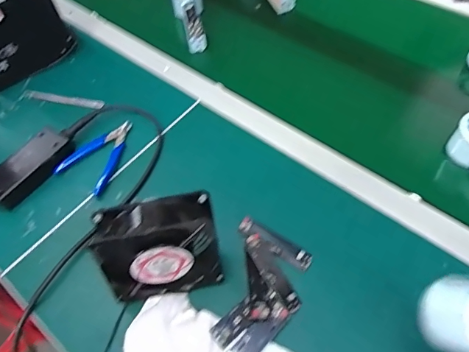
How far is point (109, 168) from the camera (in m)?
0.59
